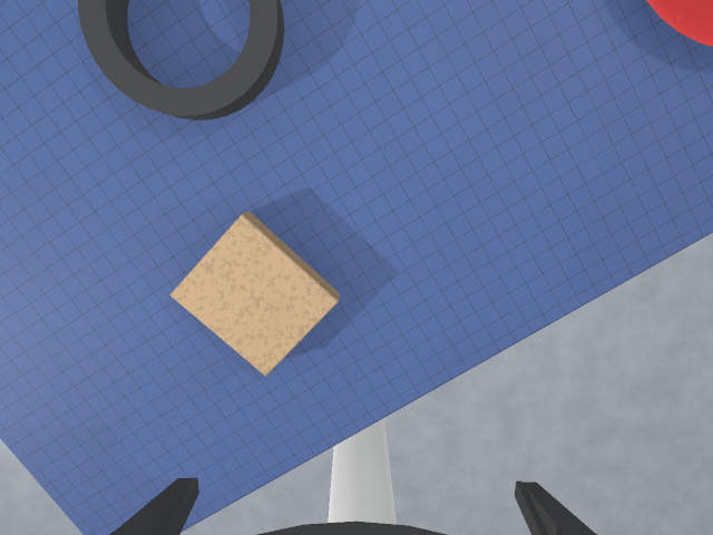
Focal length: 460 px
From the camera, how far is the box at [255, 293]?
27.9 cm
The spot at [531, 9] is it farther from camera than the spot at [681, 385]? Yes or no?
No
Which is nearest the camera out of the spot at [656, 127] and the spot at [592, 479]?
The spot at [656, 127]
the depth at the spot at [535, 204]?
28.9 cm
ok so the spot at [683, 467] and the spot at [265, 407], which one is further away from the camera in this shot
The spot at [683, 467]
Give an estimate of the distance between the box at [255, 293] and the spot at [683, 467].
123.3 cm
